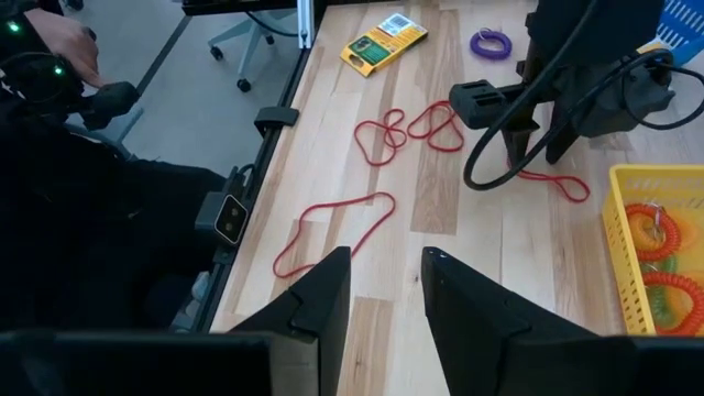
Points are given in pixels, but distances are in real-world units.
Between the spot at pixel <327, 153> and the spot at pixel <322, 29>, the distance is twenty-six centimetres.
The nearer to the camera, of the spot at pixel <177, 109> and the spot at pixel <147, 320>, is the spot at pixel <147, 320>.
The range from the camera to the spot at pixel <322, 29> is fifty-seven centimetres.
